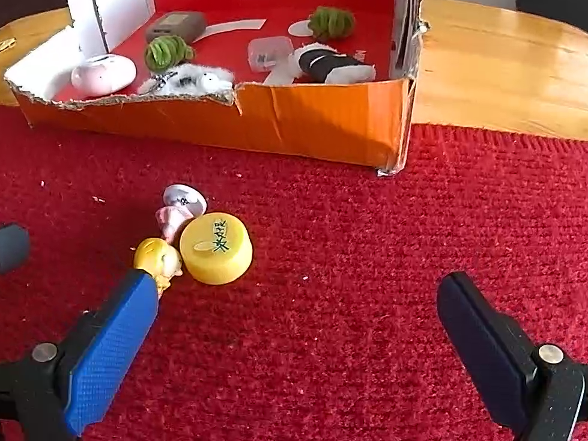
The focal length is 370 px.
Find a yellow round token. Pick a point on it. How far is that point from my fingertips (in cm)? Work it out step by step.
Where the fingertips would meet: pixel (298, 275), depth ≈ 12.9 cm
Yellow round token: pixel (215, 245), depth ≈ 14.6 cm
Forward = object depth - fingertip depth = 14.6 - 12.9 = 1.7 cm
Right of the fingertips ≈ -3.3 cm
Down from the fingertips ≈ -0.7 cm
Total distance = √(forward² + right² + down²) = √(1.7² + (-3.3)² + (-0.7)²) = 3.8 cm
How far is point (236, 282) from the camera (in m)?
0.147
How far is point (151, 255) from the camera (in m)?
0.137
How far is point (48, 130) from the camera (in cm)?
23.4
